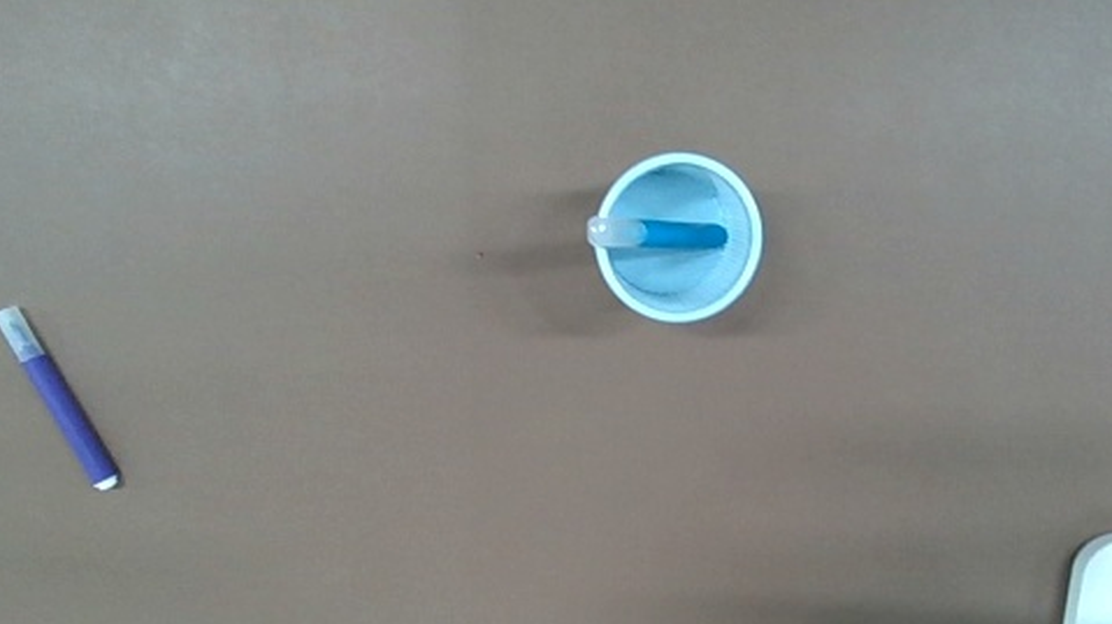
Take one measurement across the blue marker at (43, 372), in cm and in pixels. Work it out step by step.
Physical span: about 13.4 cm
Edge pixels: (5, 309), (112, 488)
Apparent span = sqrt((112 - 5)^2 + (488 - 309)^2) = 209 px
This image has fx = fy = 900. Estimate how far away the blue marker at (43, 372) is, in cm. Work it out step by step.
Distance from the camera = focal length * physical span / apparent span = 900 * 13.4 / 209 = 57.7 cm
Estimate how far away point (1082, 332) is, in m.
0.596
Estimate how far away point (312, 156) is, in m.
0.564
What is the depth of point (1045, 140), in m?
0.566
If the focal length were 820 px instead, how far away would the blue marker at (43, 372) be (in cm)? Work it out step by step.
Distance from the camera = focal length * physical span / apparent span = 820 * 13.4 / 209 = 52.6 cm
